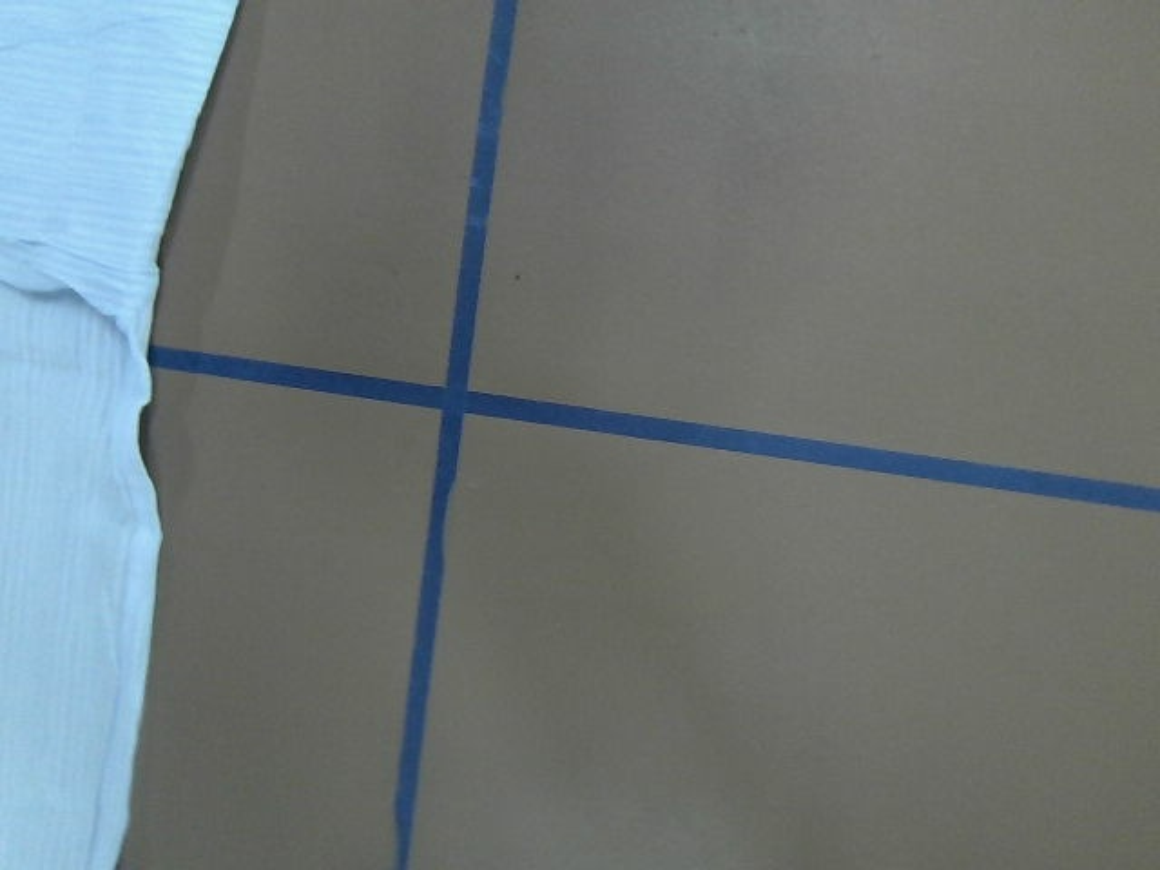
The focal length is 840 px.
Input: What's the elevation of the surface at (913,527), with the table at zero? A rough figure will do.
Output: It's 0 cm up.
